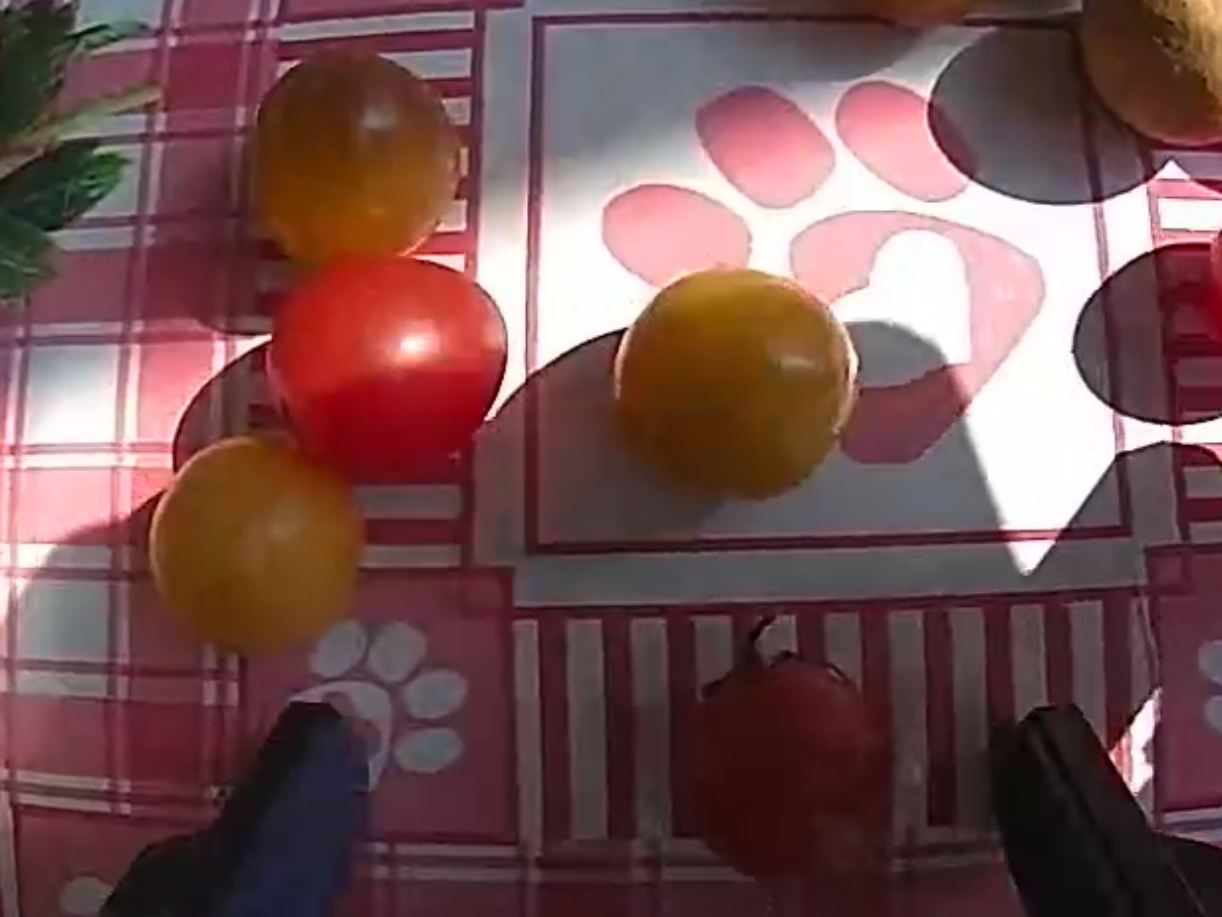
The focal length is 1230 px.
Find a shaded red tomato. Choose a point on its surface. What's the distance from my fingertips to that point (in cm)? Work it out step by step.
Where the fingertips would meet: pixel (676, 722), depth ~ 13.1 cm
Shaded red tomato: pixel (786, 765), depth ~ 11.1 cm
Forward = object depth - fingertip depth = 11.1 - 13.1 = -2.0 cm
Right of the fingertips ~ 1.0 cm
Down from the fingertips ~ -0.1 cm
Straight-line distance = sqrt(forward**2 + right**2 + down**2) = sqrt((-2.0)**2 + 1.0**2 + (-0.1)**2) = 2.2 cm
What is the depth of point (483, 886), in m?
0.123
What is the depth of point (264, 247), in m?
0.136
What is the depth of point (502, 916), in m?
0.122
